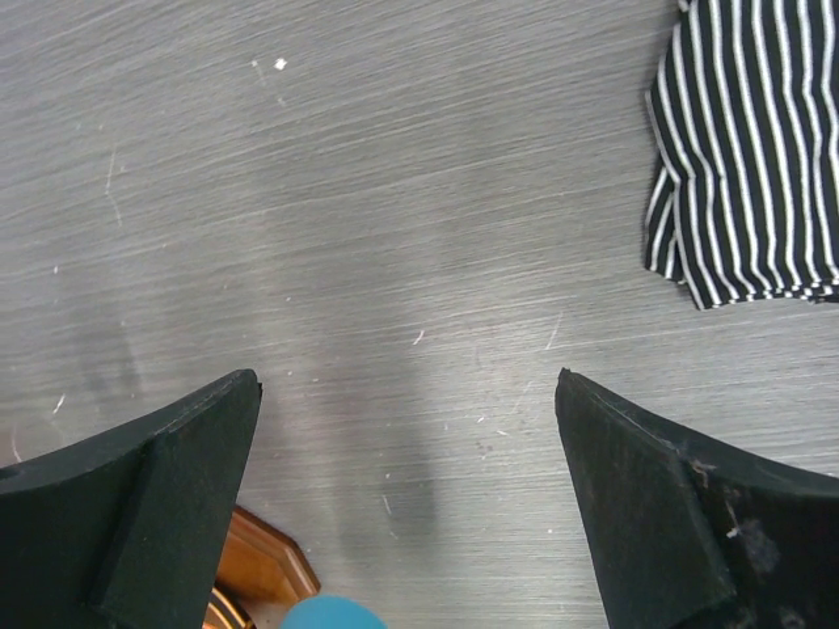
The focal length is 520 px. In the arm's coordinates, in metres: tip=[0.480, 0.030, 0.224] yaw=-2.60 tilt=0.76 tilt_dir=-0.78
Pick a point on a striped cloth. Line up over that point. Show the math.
Striped cloth: at (743, 92)
Spot straight below the gripper: (480, 304)
Offset right in the image ~ 0.142 m
Offset up in the image ~ 0.120 m
Image right, in the arm's axes = (cos(yaw), sin(yaw)) = (cos(-2.60), sin(-2.60)) = (-0.857, -0.516)
Image up, in the arm's axes = (-sin(yaw), cos(yaw)) = (0.516, -0.857)
Move = offset right * image right + offset up * image up = 0.142 * (-0.857, -0.516) + 0.120 * (0.516, -0.857) = (-0.060, -0.176) m
Goal = tip + move = (0.480, 0.030) + (-0.060, -0.176) = (0.420, -0.146) m
Length of the move = sqrt((-0.060)**2 + (-0.176)**2) = 0.186 m
Lined up before moving (within 0.02 m)? 0.186 >= 0.02, so no
